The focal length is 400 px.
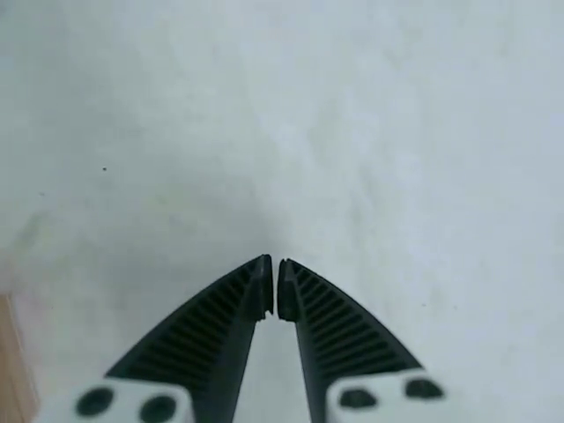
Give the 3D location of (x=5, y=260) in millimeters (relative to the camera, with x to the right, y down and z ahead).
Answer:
(-94, 16, 130)

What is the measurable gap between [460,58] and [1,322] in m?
0.17

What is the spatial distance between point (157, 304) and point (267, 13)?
0.10 m

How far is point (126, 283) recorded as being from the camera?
0.13 m

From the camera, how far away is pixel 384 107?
4.41 inches

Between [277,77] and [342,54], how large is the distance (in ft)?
0.06

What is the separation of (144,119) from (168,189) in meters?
0.02

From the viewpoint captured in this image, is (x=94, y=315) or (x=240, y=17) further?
(x=94, y=315)

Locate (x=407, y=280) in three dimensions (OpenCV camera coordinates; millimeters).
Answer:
(37, 22, 128)

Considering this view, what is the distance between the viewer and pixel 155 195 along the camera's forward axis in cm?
12.2

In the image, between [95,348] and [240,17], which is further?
[95,348]

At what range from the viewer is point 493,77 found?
10.8 cm

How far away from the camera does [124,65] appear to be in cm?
11.1

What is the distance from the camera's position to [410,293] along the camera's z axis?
129mm

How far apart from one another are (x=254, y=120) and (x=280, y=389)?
94 millimetres

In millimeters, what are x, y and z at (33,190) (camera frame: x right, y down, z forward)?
(-79, -6, 123)

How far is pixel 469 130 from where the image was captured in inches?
4.45

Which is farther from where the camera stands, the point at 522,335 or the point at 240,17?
the point at 522,335

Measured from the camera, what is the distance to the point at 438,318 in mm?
131

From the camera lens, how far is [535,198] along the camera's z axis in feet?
0.39

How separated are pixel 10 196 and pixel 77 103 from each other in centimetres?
3.8
